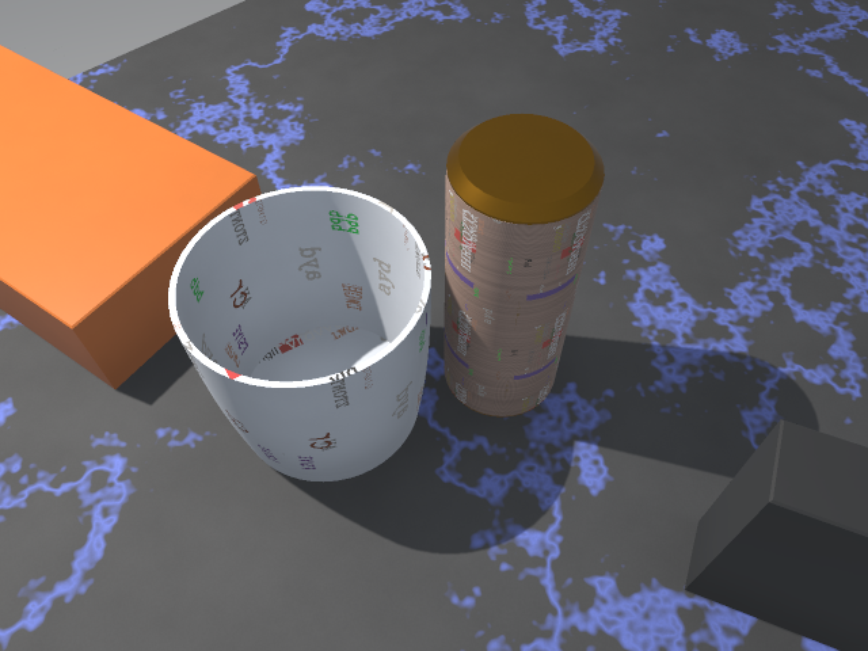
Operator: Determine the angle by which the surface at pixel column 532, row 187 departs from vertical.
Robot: roughly 90 deg
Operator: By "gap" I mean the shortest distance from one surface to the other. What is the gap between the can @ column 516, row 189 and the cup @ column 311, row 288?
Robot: roughly 0.7 centimeters
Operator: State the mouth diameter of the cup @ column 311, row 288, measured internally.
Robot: roughly 9.2 centimeters
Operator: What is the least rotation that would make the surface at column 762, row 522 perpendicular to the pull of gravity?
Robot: roughly 90 deg
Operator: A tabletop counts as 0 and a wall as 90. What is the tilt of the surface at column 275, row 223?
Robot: roughly 89 deg
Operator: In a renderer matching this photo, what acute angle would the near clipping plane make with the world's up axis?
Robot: roughly 54 deg
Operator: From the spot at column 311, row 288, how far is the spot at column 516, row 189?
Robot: roughly 14.1 centimeters
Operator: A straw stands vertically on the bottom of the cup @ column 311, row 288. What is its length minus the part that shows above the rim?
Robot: roughly 8.6 centimeters
